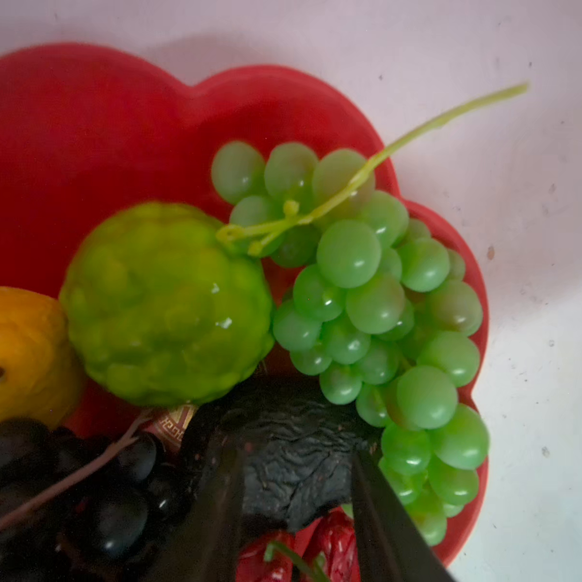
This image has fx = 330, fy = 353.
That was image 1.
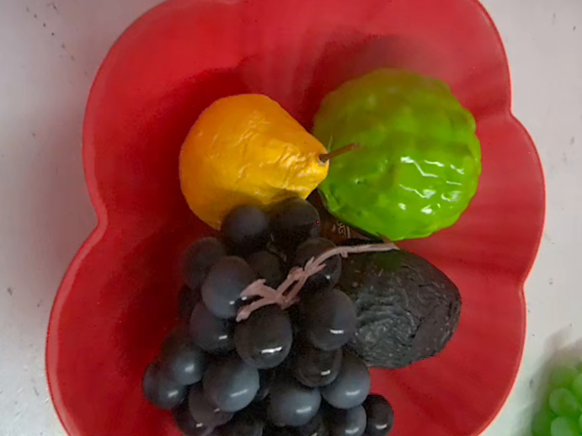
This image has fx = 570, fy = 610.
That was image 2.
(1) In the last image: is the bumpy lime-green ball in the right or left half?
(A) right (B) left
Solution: A
